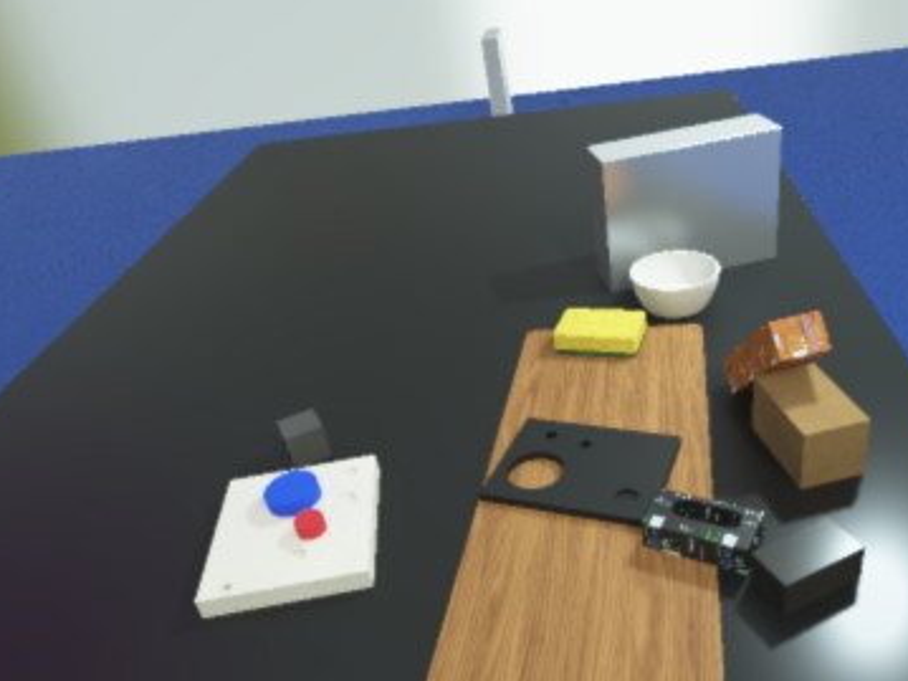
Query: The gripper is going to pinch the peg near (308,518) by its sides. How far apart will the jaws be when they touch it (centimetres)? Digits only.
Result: 2.7
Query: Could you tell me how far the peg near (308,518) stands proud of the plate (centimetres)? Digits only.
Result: 1.4
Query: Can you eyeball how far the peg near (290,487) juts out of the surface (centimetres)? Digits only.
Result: 1.5
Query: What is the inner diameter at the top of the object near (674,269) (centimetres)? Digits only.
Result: 10.4
